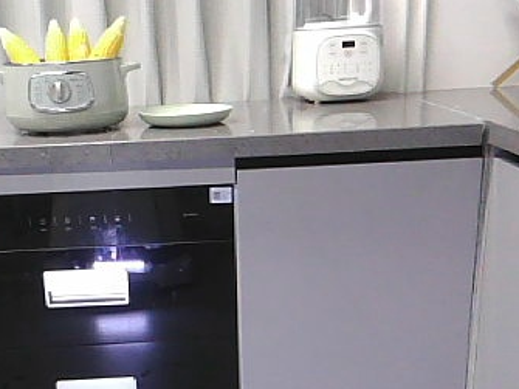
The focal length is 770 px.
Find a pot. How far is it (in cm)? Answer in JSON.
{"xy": [51, 96], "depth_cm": 144.4}
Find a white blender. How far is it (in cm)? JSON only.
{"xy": [336, 53], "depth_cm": 175.8}
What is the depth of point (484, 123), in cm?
139.9
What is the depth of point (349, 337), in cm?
155.1
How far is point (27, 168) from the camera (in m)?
1.410
